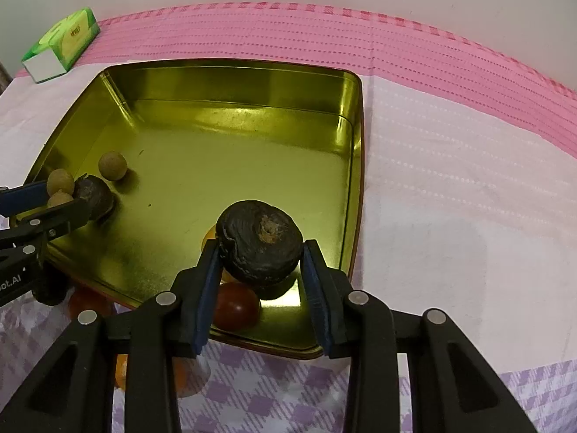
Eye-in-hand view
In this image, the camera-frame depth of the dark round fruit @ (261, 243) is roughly 10.9 centimeters.
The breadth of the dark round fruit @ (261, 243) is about 3.8 centimeters.
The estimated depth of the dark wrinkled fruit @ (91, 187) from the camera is 17.7 centimeters.
